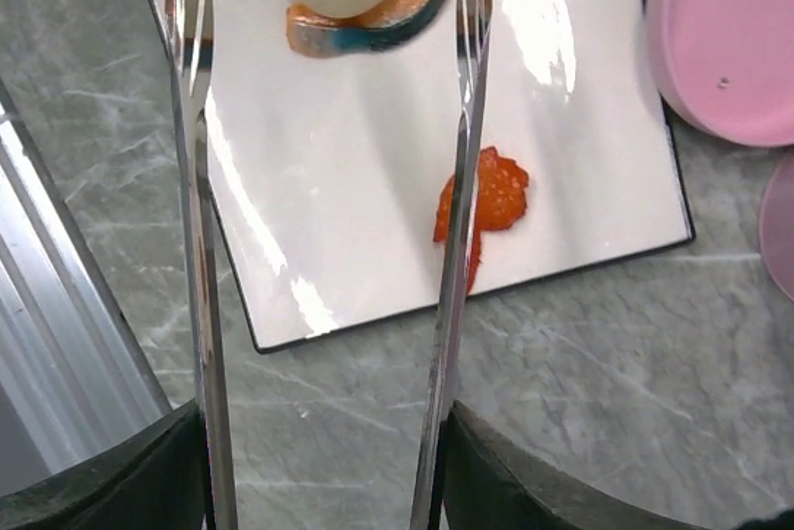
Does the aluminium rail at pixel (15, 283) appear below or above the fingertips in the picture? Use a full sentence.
The aluminium rail at pixel (15, 283) appears above the fingertips in the picture.
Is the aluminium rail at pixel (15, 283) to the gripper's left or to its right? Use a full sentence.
With respect to the fingers, the aluminium rail at pixel (15, 283) is located on the left.
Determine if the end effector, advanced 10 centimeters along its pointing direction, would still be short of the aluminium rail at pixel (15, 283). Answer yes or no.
yes
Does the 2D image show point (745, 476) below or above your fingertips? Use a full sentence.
In the 2D image, point (745, 476) is below the fingertips.
